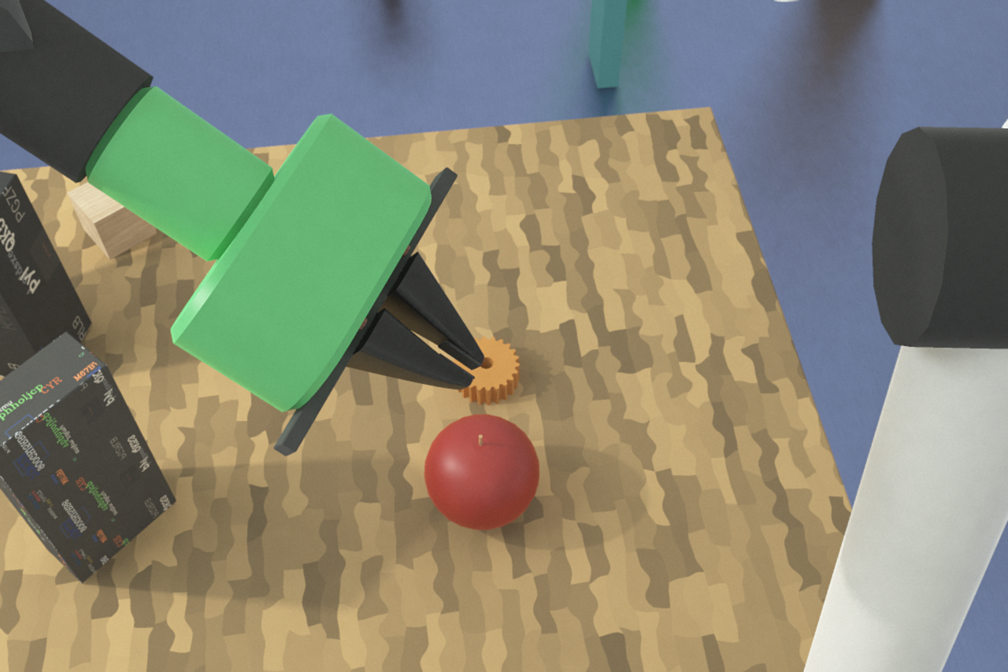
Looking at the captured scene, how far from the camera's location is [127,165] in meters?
0.372

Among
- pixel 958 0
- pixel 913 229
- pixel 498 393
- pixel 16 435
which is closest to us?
pixel 913 229

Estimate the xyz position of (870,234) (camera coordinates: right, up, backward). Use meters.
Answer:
(0.671, 0.185, -2.008)

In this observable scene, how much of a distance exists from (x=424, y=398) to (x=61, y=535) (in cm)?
28.0

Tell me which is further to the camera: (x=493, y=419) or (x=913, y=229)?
(x=493, y=419)

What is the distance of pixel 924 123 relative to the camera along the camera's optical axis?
2.185 m

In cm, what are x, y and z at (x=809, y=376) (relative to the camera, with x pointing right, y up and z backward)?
(50.6, -6.7, -182.1)

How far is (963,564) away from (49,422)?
50.6cm

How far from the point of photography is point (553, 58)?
2309mm

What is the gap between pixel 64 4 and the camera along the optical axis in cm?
242.8

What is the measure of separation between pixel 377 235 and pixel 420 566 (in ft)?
1.408

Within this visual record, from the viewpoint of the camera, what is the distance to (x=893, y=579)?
0.436 metres

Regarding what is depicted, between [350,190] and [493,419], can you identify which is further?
[493,419]

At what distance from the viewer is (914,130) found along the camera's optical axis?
1.165 ft

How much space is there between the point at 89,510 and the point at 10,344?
17.6 centimetres

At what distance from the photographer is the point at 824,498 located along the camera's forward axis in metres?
0.807

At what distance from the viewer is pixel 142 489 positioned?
76.6cm
